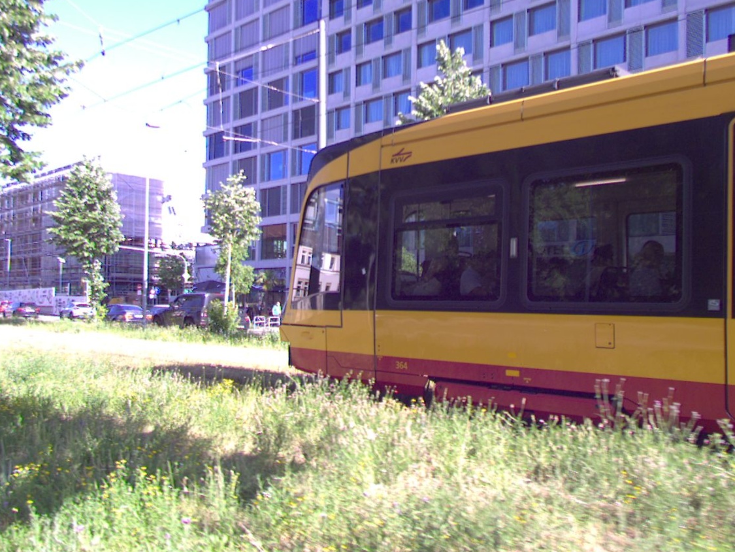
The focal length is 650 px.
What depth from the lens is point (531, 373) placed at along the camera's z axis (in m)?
6.16

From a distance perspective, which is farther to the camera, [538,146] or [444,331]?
[444,331]

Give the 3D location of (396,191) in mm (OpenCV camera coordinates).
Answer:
(337, -932, 7377)

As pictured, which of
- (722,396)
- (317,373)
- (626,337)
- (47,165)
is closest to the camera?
(722,396)

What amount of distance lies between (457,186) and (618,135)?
1.70 metres

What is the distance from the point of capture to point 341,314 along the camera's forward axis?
7804 mm

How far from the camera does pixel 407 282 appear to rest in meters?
7.34

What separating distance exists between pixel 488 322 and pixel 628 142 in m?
2.07

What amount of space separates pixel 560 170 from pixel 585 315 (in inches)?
51.6

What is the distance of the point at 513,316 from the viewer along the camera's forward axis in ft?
20.6

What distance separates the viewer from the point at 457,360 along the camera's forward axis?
6.70 m

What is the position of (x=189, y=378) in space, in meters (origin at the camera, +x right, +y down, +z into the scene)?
(-2.99, 1.68, 11.04)

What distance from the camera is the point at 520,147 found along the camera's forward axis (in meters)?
6.31

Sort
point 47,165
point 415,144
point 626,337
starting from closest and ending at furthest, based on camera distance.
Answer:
point 626,337
point 415,144
point 47,165

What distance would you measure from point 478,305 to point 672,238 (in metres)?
1.90

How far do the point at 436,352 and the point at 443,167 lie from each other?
6.28 ft

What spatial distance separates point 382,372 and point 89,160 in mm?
27181

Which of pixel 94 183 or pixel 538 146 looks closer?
pixel 538 146

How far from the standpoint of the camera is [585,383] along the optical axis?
5766mm

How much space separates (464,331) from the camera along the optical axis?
6660 millimetres

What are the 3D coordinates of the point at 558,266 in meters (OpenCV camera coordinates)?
(1.87, -0.09, 6.31)

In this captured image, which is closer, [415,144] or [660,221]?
[660,221]

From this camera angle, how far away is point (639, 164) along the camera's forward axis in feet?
17.9
